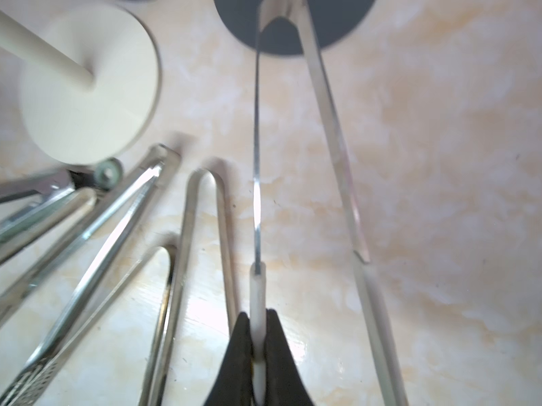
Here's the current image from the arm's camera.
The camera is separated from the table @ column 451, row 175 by 16.9 centimetres.
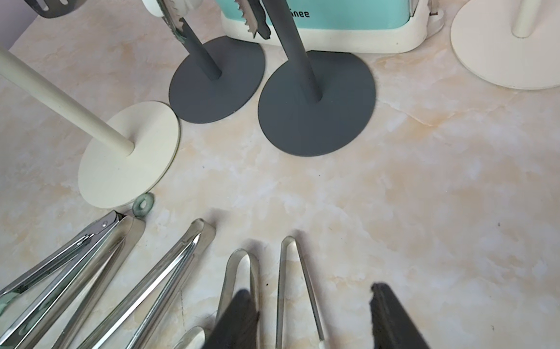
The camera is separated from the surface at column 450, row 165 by 29.0 centimetres.
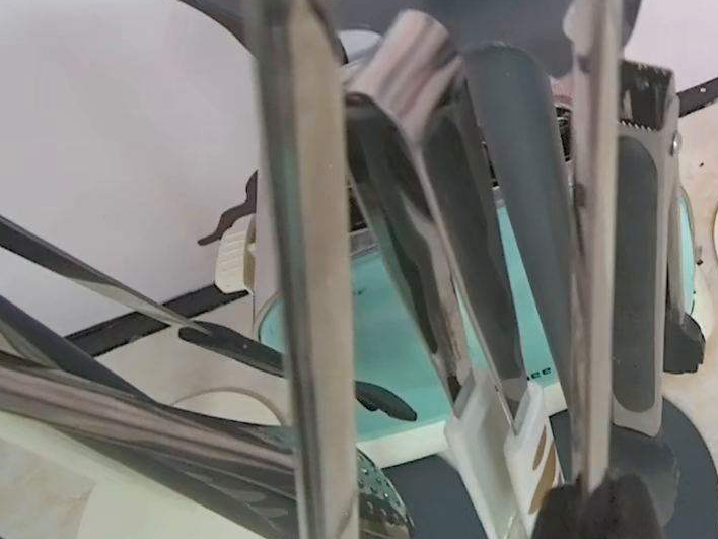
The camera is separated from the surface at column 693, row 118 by 54.3 centimetres.
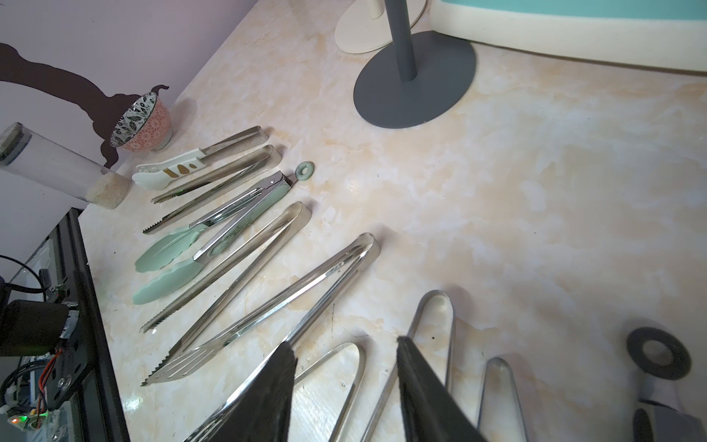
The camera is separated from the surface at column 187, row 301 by 29.2 centimetres.
